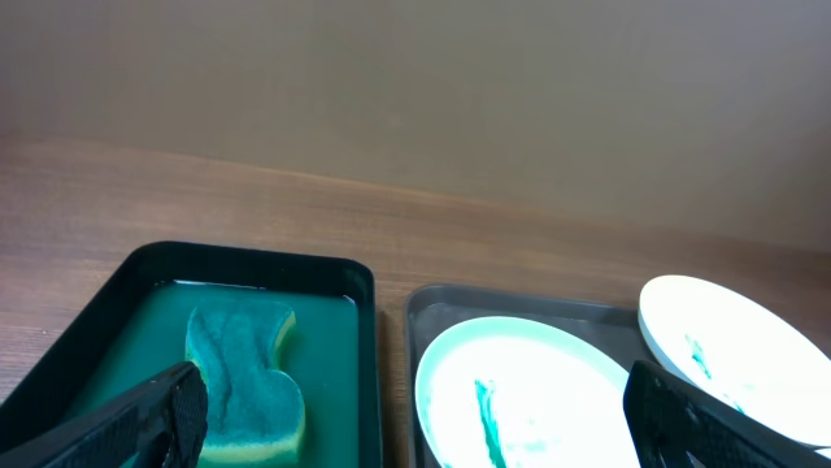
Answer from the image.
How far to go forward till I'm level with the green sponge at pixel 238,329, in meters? 0.154 meters.
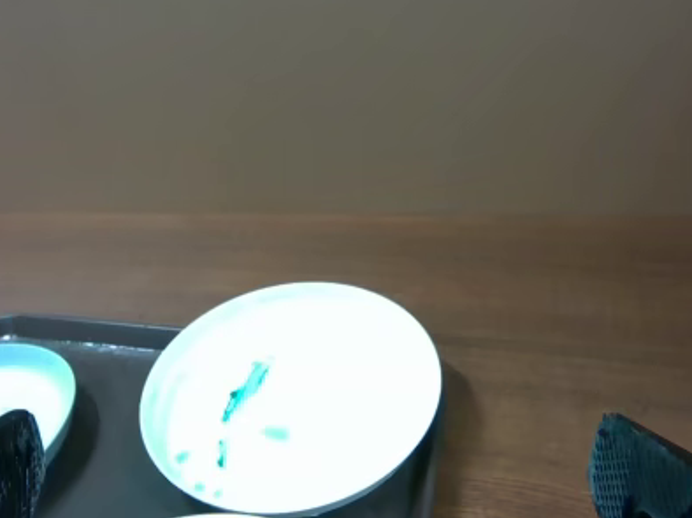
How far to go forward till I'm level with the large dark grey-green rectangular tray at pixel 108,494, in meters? 0.157 meters.
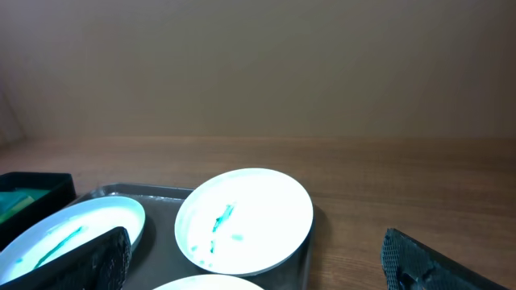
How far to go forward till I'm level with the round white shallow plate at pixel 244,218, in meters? 0.217 meters.
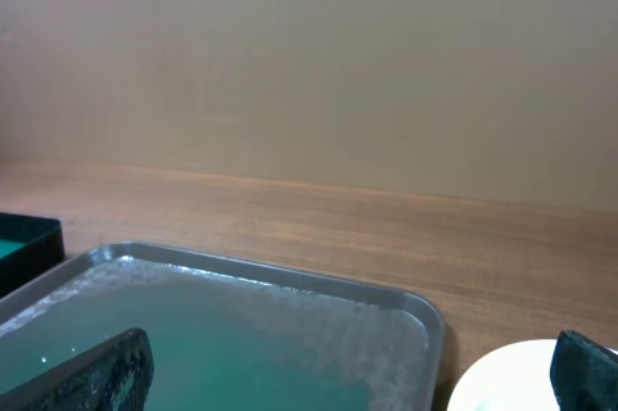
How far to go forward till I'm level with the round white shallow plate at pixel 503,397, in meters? 0.134 meters.
